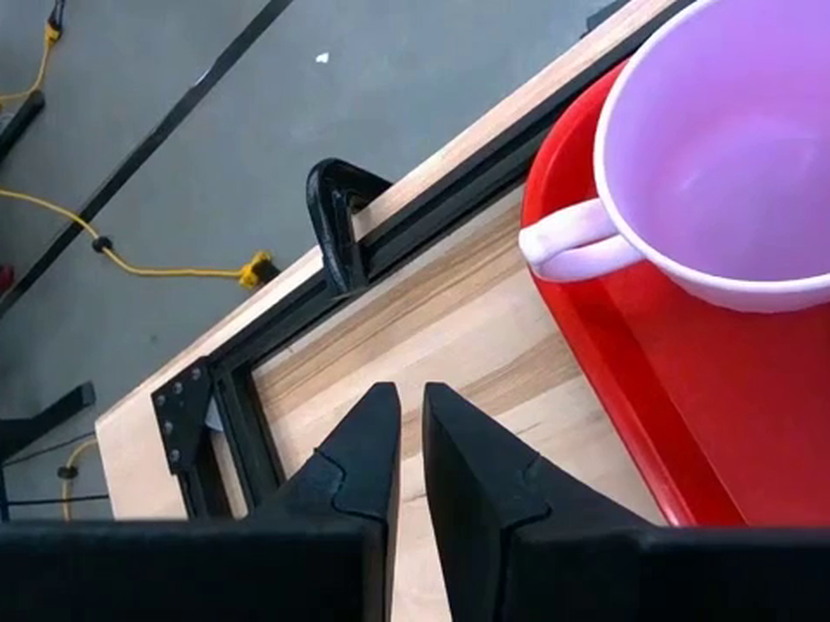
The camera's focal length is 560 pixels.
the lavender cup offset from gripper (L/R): 13.5 cm to the right
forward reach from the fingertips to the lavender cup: 12.6 cm
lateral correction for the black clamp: Left
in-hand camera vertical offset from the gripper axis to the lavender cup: 4.1 cm up
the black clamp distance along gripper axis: 21.0 cm
